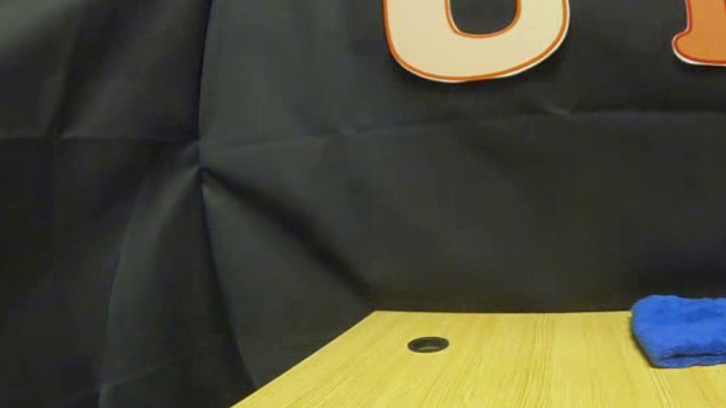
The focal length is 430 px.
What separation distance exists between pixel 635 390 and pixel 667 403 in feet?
0.144

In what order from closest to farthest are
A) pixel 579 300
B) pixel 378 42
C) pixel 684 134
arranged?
1. pixel 684 134
2. pixel 579 300
3. pixel 378 42

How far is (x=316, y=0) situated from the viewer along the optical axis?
2.130 feet

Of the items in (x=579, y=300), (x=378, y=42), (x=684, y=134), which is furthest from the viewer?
(x=378, y=42)

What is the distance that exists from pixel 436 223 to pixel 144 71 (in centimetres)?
54.5

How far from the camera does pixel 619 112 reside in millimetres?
482

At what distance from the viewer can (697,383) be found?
11.52 inches

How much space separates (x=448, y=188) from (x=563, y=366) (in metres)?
0.333

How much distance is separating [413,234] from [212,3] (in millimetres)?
622

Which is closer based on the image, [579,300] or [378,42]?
[579,300]

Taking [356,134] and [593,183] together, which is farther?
[356,134]

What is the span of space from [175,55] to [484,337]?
27.90 inches

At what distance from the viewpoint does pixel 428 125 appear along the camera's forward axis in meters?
0.618

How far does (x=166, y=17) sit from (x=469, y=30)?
0.501 metres

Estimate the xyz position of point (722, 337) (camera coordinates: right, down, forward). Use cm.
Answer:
(40.5, 16.7, 32.8)

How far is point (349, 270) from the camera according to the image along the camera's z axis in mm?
689

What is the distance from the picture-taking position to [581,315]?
1.845ft

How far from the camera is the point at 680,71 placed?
0.422m

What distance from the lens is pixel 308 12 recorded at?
2.146ft

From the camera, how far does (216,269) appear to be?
713mm

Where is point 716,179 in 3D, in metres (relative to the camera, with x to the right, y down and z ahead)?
(0.468, -0.055, 0.424)

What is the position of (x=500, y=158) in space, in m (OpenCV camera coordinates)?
(0.193, -0.077, 0.578)

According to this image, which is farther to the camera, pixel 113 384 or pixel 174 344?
pixel 174 344
